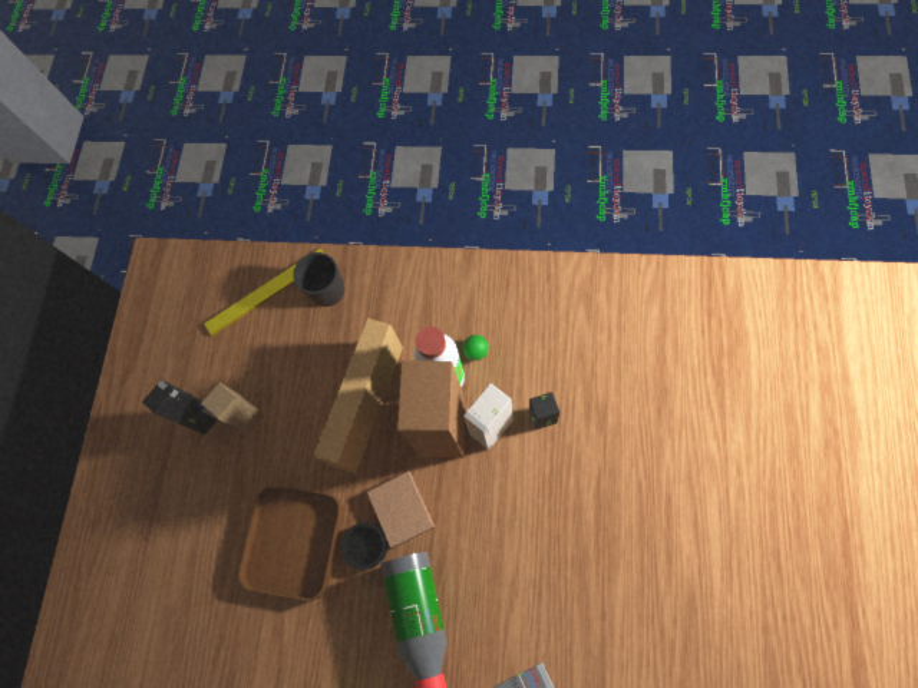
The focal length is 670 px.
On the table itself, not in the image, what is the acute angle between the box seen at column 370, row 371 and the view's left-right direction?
72 degrees.
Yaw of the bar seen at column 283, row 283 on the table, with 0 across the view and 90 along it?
35 degrees.
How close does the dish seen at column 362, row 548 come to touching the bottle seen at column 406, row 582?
5 mm.
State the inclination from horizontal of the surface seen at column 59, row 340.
90 degrees.
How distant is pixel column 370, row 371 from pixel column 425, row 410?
121 mm.
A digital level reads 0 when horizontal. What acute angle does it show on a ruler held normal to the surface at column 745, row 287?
90 degrees.
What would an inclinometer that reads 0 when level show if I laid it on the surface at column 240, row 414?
90 degrees.
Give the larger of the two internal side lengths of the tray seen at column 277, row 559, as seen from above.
110 mm.
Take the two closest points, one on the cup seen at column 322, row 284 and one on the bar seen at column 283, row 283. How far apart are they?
12 mm.
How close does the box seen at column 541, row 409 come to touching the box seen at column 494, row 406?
21 mm.
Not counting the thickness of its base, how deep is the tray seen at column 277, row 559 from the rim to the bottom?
17 mm.
